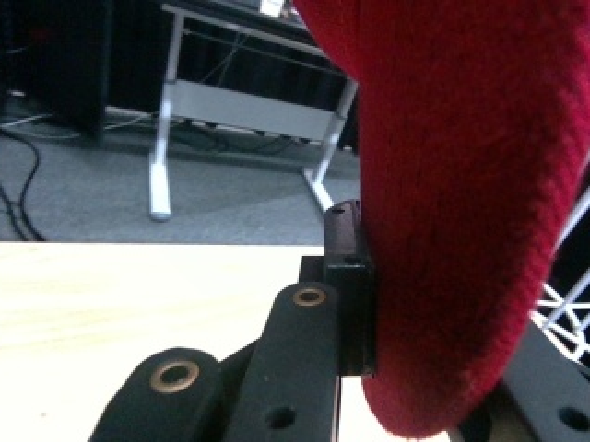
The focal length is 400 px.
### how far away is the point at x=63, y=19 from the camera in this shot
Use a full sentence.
The camera sees the point at x=63, y=19 at a depth of 136 cm.

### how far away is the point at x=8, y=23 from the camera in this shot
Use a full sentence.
The camera sees the point at x=8, y=23 at a depth of 147 cm.

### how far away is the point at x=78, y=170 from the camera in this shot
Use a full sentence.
The camera sees the point at x=78, y=170 at a depth of 153 cm.

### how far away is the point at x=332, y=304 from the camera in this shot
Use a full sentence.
The camera sees the point at x=332, y=304 at a depth of 7 cm.

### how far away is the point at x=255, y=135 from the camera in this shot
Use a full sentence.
The camera sees the point at x=255, y=135 at a depth of 223 cm.

